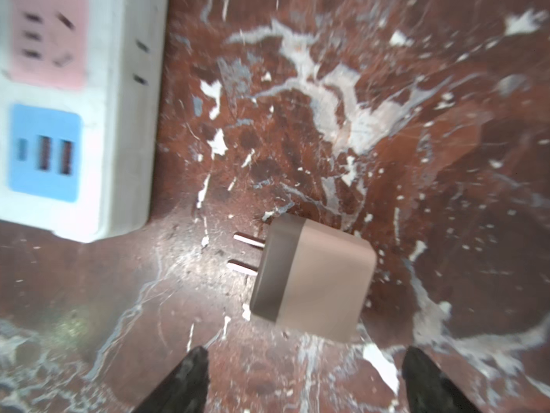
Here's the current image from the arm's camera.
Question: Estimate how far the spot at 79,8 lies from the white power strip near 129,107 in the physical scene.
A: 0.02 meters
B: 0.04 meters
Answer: B

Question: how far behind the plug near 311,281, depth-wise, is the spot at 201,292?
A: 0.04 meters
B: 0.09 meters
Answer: A

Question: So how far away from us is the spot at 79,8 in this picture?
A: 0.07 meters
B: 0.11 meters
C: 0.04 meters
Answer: B

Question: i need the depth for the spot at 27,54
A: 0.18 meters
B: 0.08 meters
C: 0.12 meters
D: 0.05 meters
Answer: C

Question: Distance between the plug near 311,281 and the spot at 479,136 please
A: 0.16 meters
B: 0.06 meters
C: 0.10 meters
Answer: C

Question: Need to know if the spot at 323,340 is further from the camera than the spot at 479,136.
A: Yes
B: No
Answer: A

